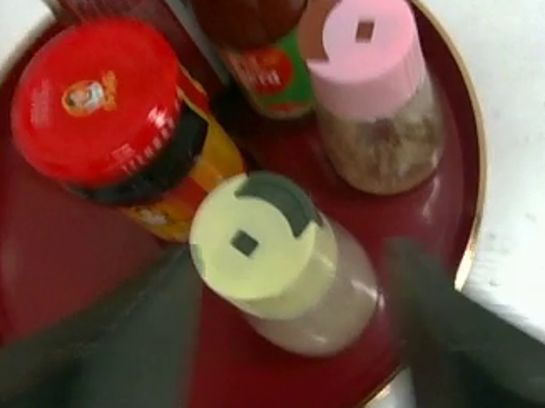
viewer distance to the pale-lidded shaker @ <278, 255>: 23.0 cm
viewer distance to the surface at <266, 285>: 22.8 cm
viewer distance to the far-edge red tray @ <27, 266>: 38.5 cm
viewer distance to the surface at <383, 351>: 31.4 cm
viewer distance to the surface at <351, 390>: 31.1 cm
viewer distance to the surface at <66, 241>: 38.4 cm
the surface at <234, 64> camera range: 30.5 cm
